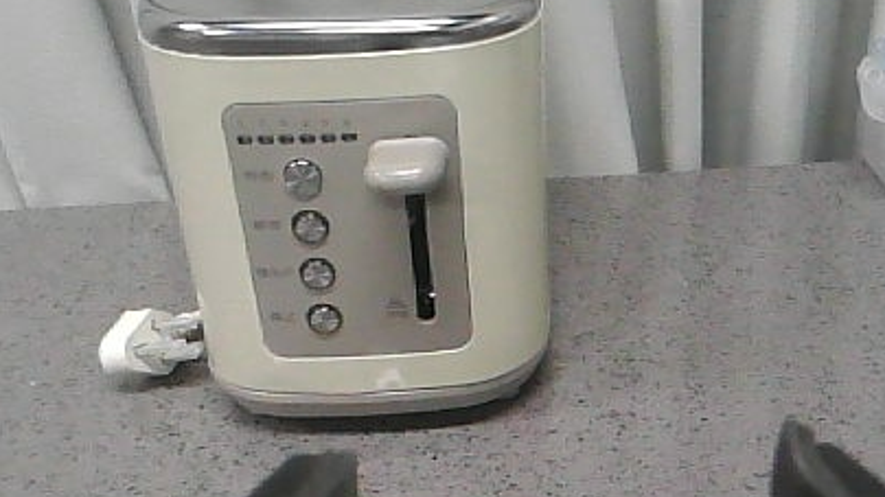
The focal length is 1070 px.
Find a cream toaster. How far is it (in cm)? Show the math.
Position in the image: (342, 47)
Edge pixels: (166, 165), (542, 144)
Size in the image = √((542 − 166)² + (165 − 144)²) = 377 px
Actual size ≈ 14.2 cm
Depth = focal length × actual size / size in the image = 1070 × 14.2 / 377 = 40.3 cm
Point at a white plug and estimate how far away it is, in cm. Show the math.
Position in the image: (147, 342)
Edge pixels: (152, 309), (152, 375)
Size in the image = 375 − 309 = 66 px
Actual size ≈ 3.0 cm
Depth = focal length × actual size / size in the image = 1070 × 3.0 / 66 = 48.6 cm
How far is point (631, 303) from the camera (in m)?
0.550
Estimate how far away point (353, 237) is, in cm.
40.8
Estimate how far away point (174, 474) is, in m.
0.444
